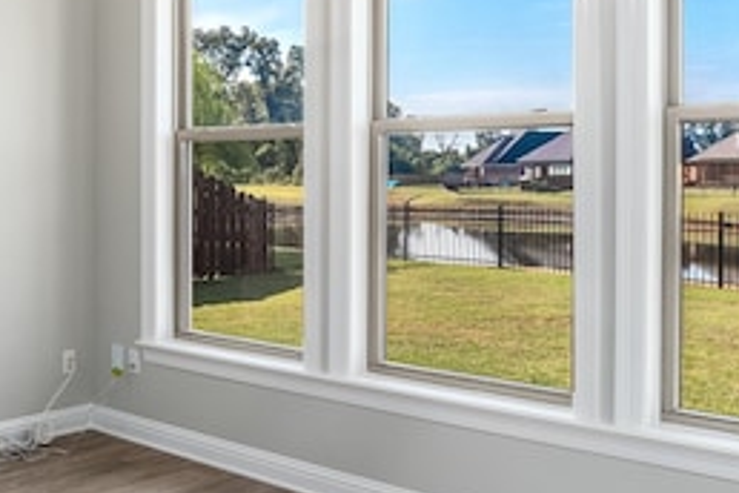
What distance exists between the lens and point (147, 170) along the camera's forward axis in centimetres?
433

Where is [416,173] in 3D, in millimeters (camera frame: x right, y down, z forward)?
(162, -282, 3722)

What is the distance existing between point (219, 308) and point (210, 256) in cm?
24

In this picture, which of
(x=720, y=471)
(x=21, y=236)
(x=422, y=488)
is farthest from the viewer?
(x=21, y=236)

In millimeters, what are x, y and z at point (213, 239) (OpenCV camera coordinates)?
(-729, -34, 4353)

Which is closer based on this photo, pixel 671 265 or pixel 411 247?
pixel 671 265

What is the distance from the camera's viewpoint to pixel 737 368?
3.15 metres

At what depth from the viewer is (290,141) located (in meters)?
4.01

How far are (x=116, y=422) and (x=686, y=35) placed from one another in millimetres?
2971

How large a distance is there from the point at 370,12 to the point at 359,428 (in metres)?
1.60

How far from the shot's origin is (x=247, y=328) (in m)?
4.25

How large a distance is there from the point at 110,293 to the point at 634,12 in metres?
2.68

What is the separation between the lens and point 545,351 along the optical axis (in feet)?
11.4

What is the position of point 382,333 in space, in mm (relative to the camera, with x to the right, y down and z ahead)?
(31, 337, 3807)

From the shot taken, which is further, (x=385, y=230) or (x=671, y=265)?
(x=385, y=230)

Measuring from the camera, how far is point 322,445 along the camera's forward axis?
380cm

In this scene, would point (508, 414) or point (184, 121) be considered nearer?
point (508, 414)

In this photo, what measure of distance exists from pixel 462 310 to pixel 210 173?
139 centimetres

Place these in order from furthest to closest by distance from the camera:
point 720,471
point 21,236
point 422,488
point 21,236
point 422,488
point 720,471

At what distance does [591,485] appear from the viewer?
10.5 ft

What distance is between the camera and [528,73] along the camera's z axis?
347 centimetres

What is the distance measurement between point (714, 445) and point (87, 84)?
3.09 m

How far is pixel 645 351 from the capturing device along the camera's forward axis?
10.2ft
